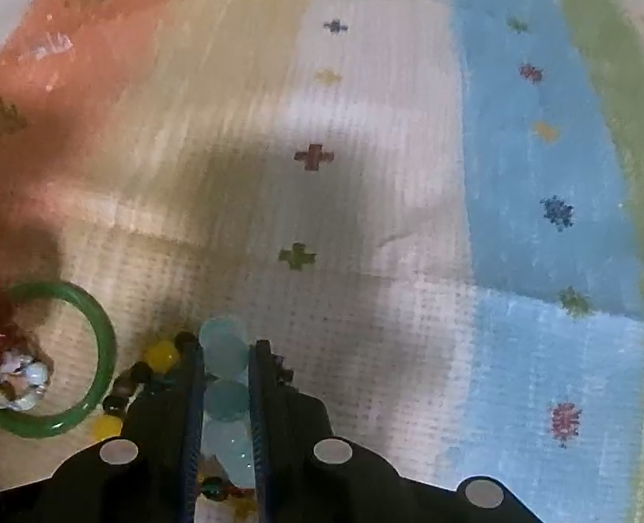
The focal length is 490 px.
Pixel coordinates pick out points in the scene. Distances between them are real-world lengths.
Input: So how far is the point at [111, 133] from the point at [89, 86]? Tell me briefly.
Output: They're about 4.4 centimetres apart.
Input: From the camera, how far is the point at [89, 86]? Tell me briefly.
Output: Around 25.5 centimetres.
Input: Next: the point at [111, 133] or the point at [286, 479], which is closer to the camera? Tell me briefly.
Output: The nearer one is the point at [286, 479].
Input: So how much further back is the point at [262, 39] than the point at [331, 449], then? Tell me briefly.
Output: The point at [262, 39] is farther by 20.5 centimetres.
